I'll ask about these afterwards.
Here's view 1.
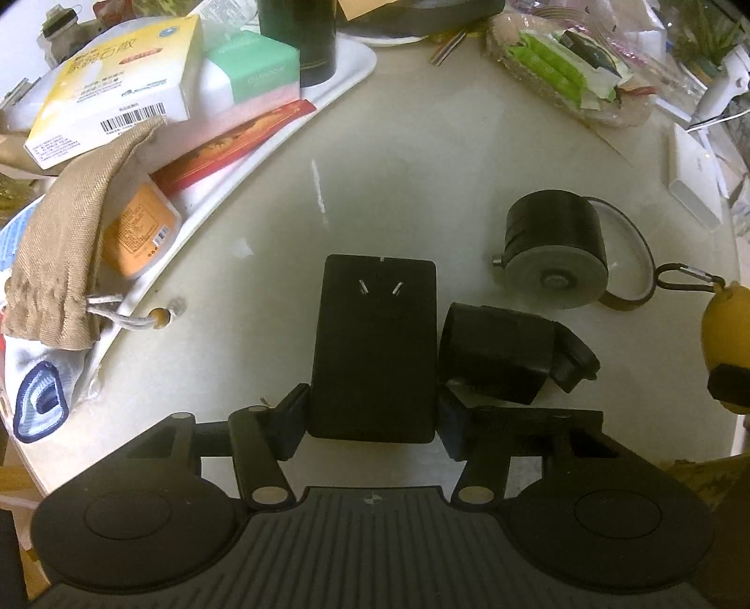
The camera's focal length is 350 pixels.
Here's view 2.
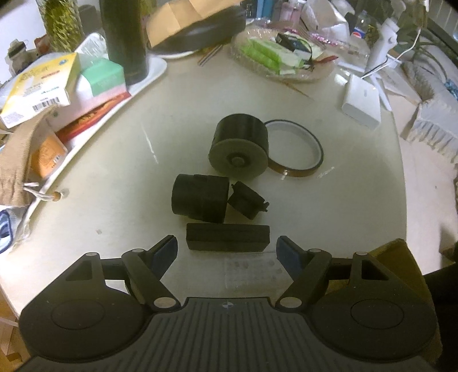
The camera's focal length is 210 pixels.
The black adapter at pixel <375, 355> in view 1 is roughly 5.2 cm across.
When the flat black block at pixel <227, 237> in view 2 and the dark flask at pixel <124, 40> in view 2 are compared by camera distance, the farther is the dark flask.
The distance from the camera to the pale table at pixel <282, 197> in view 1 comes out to 21.3 cm.
